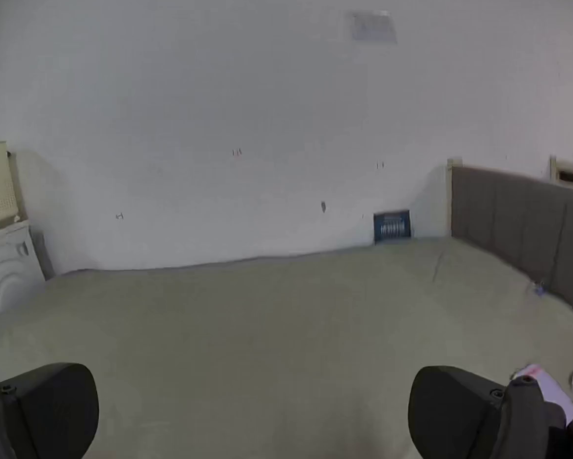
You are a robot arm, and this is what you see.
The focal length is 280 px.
Q: Check: pixel x=89, y=229 nearer than 20 inches to camera?
A: no
Q: Check: pixel x=316, y=423 nearer than 28 inches to camera?
A: yes
Q: Pixel x=285, y=410 — depth? No need to be exact. Don't use digits.
A: seventeen inches
Q: what depth is pixel x=263, y=94 at
No need to be exact. Don't use digits.
A: forty-three inches
Q: the depth at pixel x=264, y=323? No need to be exact. Don't use digits.
A: twenty-eight inches
Q: Based on this photo, what's the distance between pixel x=89, y=229 and pixel x=285, y=410? No need to be exact. Don't use digits.
A: fifty-three inches
Q: Work out how far pixel x=48, y=149 is from the camera's viewpoint. No need to be exact. Don't use digits.
A: forty-three inches
